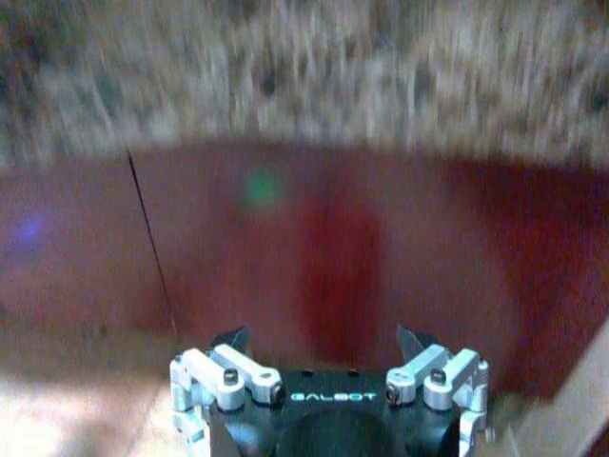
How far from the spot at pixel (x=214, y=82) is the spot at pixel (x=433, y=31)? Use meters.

0.246

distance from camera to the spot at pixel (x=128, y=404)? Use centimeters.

75.8

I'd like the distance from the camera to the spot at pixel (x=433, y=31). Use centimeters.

32.1

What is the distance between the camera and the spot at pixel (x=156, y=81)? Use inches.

14.3

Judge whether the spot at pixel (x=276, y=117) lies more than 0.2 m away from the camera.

yes

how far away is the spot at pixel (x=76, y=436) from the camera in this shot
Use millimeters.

711

